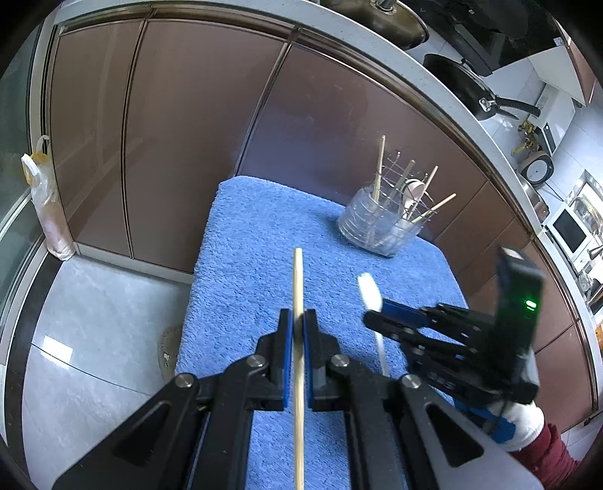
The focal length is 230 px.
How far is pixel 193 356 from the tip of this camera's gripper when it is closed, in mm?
131

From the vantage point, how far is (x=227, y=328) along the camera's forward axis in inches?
8.80

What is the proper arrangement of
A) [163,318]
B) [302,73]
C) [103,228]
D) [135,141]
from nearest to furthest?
[302,73] < [135,141] < [103,228] < [163,318]

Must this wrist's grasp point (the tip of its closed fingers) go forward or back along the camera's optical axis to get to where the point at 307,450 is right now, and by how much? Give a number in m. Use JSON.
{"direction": "forward", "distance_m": 0.034}

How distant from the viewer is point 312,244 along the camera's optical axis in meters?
0.362

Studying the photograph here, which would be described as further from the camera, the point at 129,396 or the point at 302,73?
the point at 129,396

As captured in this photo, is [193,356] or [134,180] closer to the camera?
[193,356]

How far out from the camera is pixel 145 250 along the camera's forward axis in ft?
1.810

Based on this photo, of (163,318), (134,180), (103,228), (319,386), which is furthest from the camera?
(163,318)

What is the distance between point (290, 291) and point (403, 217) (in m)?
0.242

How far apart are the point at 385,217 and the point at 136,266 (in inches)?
27.72

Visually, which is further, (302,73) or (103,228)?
(103,228)

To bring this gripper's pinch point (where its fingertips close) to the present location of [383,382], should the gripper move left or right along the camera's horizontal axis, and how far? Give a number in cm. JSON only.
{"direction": "right", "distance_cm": 3.0}

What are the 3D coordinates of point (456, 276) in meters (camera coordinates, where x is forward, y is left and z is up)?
(0.771, -0.636, -0.093)

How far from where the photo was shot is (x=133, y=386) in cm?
42.9

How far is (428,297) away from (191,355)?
16.79 inches

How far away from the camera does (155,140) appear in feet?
1.109

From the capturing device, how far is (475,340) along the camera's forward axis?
155mm

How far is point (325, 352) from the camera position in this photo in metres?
0.084

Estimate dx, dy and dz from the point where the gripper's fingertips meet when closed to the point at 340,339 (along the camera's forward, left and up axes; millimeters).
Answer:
(139, -52, -72)

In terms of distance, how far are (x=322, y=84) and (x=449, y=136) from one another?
282 millimetres

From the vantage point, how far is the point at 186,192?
17.21 inches

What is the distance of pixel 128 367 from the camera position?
455 millimetres

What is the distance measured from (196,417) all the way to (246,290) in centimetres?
21.1

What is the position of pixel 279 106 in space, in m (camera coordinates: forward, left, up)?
(0.329, 0.031, 0.245)

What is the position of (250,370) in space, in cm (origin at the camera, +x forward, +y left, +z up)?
(7.3, 1.7, -4.1)

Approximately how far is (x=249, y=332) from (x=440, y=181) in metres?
0.507
